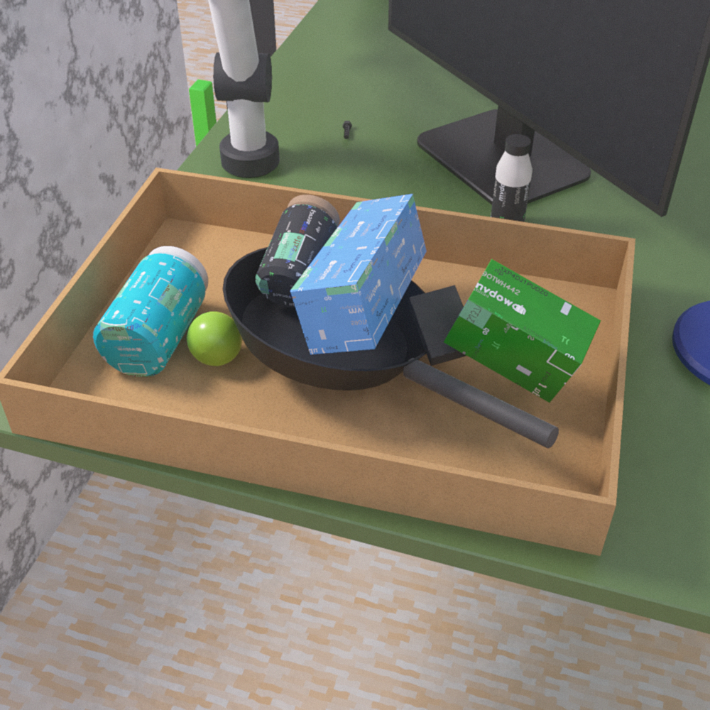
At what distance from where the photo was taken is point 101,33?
1.696 m

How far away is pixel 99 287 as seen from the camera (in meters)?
1.097

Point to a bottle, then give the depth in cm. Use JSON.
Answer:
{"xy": [512, 180], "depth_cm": 116.8}

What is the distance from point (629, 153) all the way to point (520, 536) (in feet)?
1.677

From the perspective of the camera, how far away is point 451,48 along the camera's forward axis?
1.365m

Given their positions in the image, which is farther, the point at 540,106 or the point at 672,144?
the point at 540,106

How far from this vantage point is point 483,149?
136.5 cm

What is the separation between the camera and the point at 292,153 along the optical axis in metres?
1.376

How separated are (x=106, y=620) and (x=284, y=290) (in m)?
1.013

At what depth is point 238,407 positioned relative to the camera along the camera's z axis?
1002 millimetres

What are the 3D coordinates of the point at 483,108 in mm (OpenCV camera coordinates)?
(201, -383, 1470)

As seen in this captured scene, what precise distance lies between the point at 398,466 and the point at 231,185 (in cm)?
49.7

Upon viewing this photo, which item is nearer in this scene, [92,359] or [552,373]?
[552,373]

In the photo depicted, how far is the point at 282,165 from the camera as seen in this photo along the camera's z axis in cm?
135.2

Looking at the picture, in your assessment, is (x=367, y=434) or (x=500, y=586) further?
(x=500, y=586)

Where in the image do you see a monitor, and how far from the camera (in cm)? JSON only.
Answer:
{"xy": [567, 87], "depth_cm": 118.3}

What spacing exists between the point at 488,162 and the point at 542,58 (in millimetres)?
179

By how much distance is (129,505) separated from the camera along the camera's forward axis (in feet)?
6.450

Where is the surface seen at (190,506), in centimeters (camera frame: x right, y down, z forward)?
(-34.2, 31.5, 196.4)
